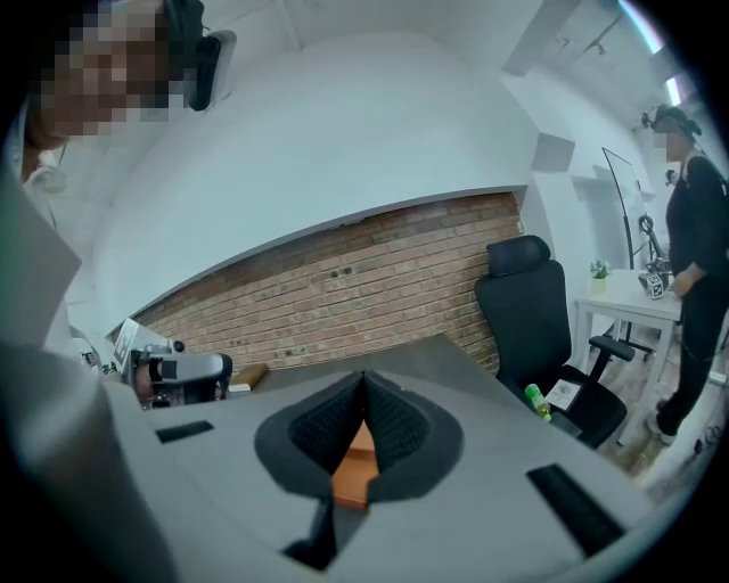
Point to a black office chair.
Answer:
[534, 313]

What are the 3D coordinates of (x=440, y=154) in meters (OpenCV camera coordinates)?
(0.353, -0.623, 0.632)

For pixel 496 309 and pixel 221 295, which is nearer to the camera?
pixel 496 309

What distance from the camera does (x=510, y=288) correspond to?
645mm

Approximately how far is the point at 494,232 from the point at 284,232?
1063 millimetres

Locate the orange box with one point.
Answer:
(352, 469)

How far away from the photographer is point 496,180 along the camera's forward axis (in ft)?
2.04

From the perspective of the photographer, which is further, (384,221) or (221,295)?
(221,295)

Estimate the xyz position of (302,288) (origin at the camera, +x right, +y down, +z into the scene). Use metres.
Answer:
(-0.316, -0.003, 0.856)

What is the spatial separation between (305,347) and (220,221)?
32.19 inches

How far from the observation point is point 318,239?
82.7 cm

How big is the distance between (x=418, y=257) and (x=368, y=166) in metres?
0.48

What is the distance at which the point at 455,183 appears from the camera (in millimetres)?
643

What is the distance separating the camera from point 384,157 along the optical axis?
64.9cm

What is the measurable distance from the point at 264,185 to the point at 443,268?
0.96 m

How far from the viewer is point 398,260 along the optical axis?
0.82 m

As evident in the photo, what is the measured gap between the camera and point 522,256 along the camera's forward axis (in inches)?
24.47

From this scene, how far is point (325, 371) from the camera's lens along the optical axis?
77.5 cm
